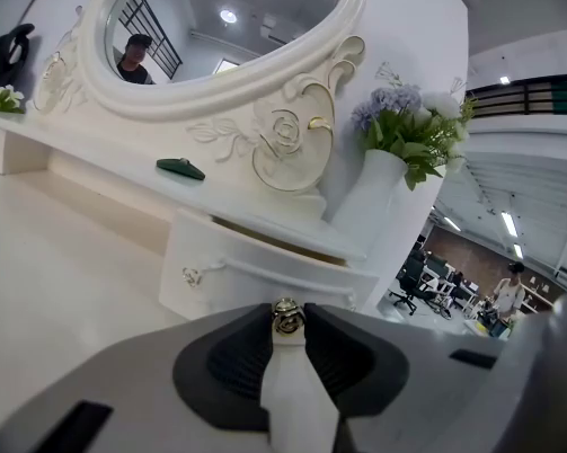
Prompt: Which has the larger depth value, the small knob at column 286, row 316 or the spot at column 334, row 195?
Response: The spot at column 334, row 195

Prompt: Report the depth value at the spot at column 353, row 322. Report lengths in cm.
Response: 7.5 centimetres

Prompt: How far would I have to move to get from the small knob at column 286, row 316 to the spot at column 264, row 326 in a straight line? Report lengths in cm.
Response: 1.8 centimetres

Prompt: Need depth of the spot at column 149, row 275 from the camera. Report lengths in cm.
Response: 13.8 centimetres

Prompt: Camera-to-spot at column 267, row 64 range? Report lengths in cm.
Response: 18.5 centimetres

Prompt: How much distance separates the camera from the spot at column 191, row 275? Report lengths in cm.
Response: 10.7 centimetres

